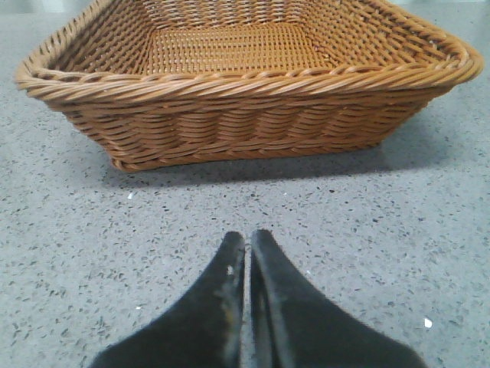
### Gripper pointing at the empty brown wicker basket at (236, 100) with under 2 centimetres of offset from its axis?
no

